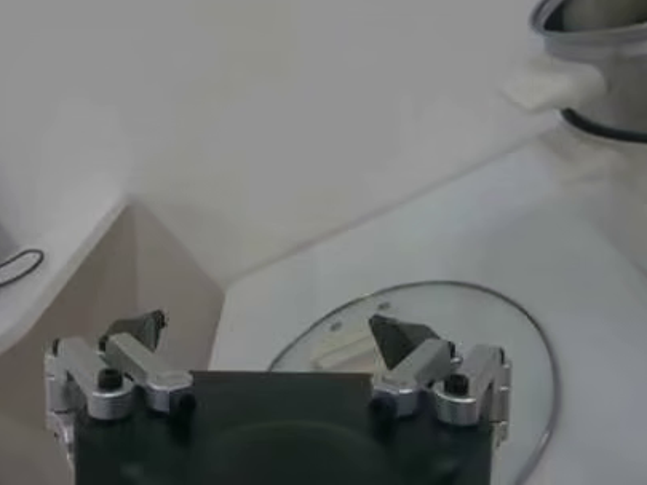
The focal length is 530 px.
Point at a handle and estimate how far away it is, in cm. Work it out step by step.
Location: (553, 83)
Endpoints: (502, 89), (601, 74)
Size in pixels = sqrt((601 - 502)^2 + (89 - 74)^2) = 100 px
Physical size ≈ 6.4 cm
Depth = focal length * physical size / size in pixels = 530 * 6.4 / 100 = 33.9 cm
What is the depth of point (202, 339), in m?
0.866
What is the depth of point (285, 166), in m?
0.747
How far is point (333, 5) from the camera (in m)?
0.661
